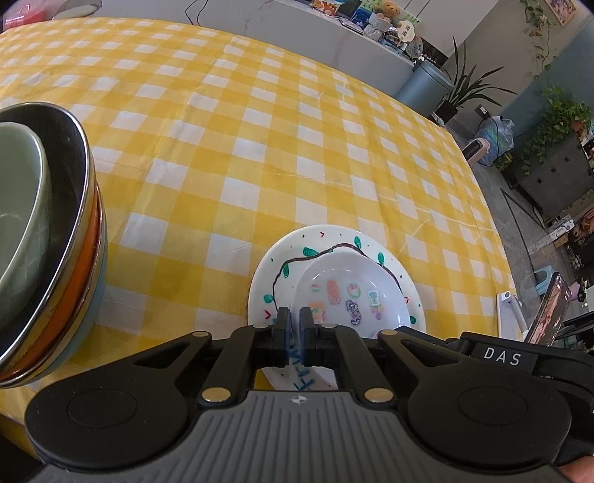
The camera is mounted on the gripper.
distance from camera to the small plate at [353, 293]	19.3 centimeters.
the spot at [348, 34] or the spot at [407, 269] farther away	The spot at [348, 34].
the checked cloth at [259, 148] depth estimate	25.0 centimeters.
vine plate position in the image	[297, 253]
